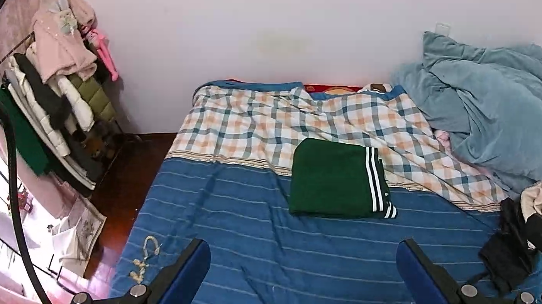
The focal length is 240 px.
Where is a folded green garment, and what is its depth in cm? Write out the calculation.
Pixel: (331, 178)
Endpoints: (291, 175), (386, 183)
Apparent span = sqrt((386 - 291)**2 + (183 - 175)**2) = 95 px
True span ~ 31.3 cm
Depth = focal length * true span / apparent span = 240 * 31.3 / 95 = 79.1 cm
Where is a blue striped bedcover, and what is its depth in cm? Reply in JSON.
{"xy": [300, 296], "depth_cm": 58.1}
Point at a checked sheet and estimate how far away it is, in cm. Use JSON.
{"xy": [261, 118], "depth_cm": 100.1}
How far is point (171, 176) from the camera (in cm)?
82.2
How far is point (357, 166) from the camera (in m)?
0.78
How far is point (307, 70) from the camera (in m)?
1.12
